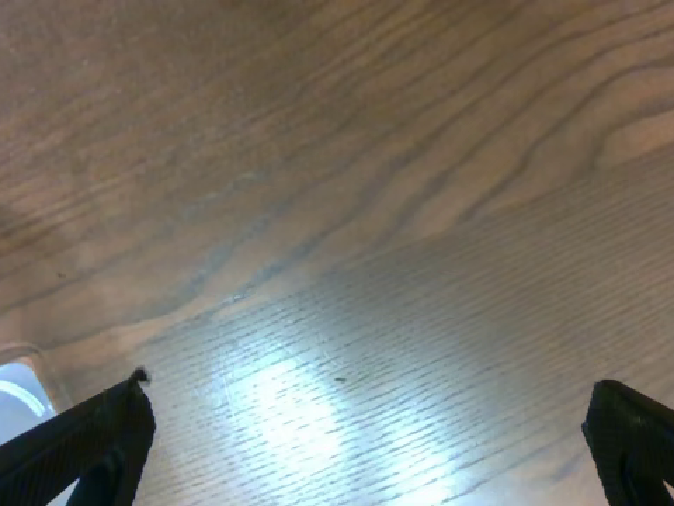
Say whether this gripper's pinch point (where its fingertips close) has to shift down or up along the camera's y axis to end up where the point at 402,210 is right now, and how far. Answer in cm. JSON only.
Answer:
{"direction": "up", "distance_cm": 5.7}

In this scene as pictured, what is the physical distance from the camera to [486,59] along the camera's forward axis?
220mm

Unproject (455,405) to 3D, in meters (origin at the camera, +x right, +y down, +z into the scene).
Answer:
(0.070, 0.090, 0.265)

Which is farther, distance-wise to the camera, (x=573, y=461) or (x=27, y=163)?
(x=573, y=461)

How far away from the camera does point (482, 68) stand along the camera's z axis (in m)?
0.221

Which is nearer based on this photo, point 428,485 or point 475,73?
point 475,73

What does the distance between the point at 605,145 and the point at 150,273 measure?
24.9 centimetres

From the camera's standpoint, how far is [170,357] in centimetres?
26.0

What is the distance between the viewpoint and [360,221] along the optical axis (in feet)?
0.787

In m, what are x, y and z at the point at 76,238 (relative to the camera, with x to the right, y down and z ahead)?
(-0.135, -0.008, 0.245)

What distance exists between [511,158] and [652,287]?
113mm

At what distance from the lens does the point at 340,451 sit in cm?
27.3

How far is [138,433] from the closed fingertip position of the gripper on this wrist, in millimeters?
46

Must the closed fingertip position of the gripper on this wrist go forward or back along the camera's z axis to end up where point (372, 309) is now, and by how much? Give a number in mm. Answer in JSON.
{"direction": "forward", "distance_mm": 157}

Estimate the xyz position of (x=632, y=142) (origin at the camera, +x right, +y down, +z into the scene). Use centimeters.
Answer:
(15.5, -5.8, 22.8)

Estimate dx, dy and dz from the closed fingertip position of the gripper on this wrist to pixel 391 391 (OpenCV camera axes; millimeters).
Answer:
(26, 46, 169)

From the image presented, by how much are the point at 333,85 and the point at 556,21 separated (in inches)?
4.49

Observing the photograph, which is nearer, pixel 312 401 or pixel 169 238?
pixel 169 238

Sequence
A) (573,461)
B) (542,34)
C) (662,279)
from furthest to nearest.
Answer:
(573,461) → (662,279) → (542,34)

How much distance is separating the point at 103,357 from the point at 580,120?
287mm

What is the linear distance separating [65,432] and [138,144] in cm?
18.6

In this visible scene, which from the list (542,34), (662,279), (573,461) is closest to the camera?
(542,34)

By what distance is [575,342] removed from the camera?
255 mm

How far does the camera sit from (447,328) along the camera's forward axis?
254mm

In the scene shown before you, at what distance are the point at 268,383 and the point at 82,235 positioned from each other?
12.7cm

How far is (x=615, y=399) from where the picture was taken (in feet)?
0.265

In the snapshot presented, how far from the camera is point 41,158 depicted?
0.771ft
